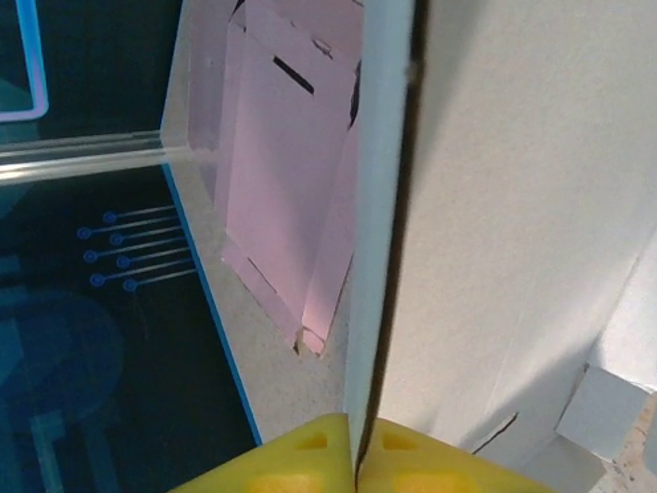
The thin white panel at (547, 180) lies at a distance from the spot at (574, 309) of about 6.6cm.
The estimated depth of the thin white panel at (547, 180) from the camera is 11.5cm.
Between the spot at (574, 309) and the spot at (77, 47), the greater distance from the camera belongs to the spot at (77, 47).
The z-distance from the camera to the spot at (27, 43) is 59.4cm.
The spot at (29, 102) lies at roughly 67.6cm from the camera.
